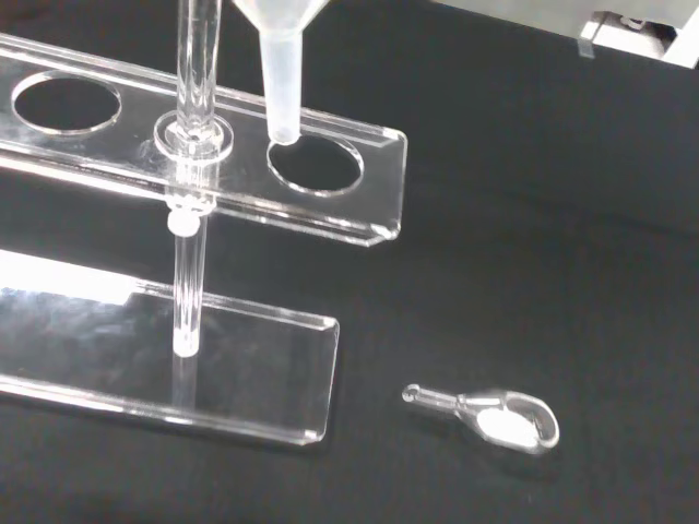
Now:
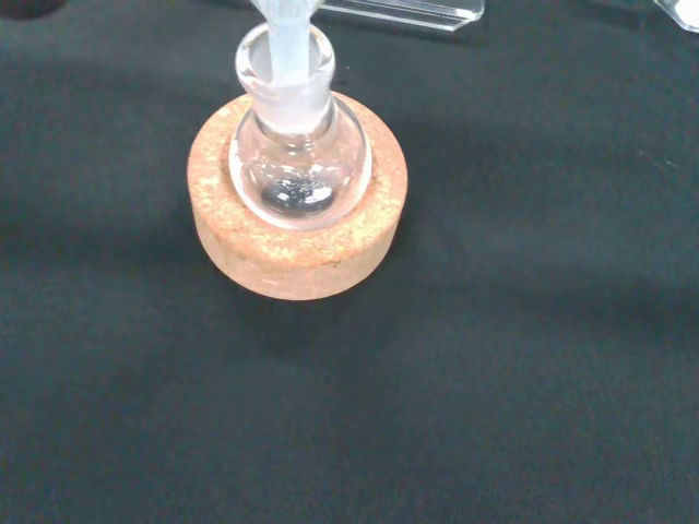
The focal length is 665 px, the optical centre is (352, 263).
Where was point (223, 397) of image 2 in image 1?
out of view
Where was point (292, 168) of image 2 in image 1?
out of view
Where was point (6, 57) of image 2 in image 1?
out of view
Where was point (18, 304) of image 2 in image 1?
out of view
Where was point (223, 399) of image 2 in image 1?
out of view
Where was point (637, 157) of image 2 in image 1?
out of view
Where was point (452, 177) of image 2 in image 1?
out of view
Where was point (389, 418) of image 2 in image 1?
out of view
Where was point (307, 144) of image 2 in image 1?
out of view
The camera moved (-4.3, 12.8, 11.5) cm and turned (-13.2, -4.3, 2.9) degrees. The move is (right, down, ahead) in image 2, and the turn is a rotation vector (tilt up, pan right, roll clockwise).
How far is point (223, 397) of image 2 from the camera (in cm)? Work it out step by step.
Same point in image 1: out of view, so can't triangulate
Estimated depth ≈ 22.6 cm
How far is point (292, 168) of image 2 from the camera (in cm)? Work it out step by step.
Same point in image 1: out of view, so can't triangulate
Estimated depth ≈ 22.0 cm
